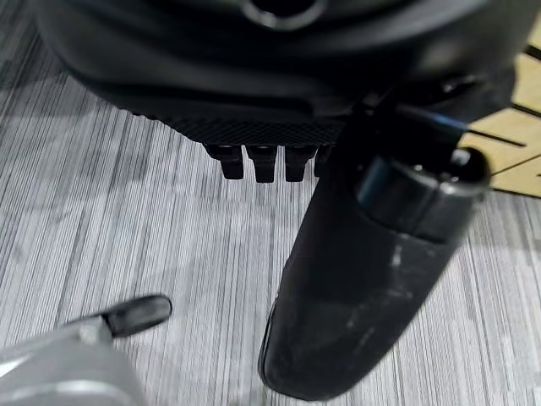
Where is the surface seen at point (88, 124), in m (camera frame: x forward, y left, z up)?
(0.604, 0.467, 0.211)

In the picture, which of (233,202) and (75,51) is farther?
(233,202)

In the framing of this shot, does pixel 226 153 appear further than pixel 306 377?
Yes

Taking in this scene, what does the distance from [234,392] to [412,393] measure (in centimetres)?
44.7

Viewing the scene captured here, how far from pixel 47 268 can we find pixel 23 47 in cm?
55.0

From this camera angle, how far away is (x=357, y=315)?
0.06 metres

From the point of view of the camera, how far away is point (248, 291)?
610 millimetres

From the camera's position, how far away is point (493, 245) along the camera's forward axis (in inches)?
36.03

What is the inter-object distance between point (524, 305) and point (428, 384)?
505mm

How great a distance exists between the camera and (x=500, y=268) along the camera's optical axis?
0.89 m

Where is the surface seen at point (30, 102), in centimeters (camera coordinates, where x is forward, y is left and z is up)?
(57.7, 58.7, 25.6)

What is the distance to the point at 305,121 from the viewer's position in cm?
6.4

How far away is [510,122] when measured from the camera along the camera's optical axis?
21.34 inches

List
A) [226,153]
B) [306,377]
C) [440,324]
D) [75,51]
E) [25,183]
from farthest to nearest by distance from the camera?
1. [440,324]
2. [25,183]
3. [226,153]
4. [306,377]
5. [75,51]

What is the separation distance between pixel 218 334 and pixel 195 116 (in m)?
0.59

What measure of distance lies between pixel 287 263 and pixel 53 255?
65.5 centimetres

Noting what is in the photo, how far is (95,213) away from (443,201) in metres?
0.68

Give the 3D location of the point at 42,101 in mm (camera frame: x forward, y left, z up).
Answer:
(587, 565, 263)

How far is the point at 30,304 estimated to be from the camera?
487mm

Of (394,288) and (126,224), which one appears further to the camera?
(126,224)

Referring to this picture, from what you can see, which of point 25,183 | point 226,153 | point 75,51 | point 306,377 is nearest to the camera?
point 75,51

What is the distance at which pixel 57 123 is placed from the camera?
58.4 centimetres

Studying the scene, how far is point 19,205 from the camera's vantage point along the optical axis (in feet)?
1.71
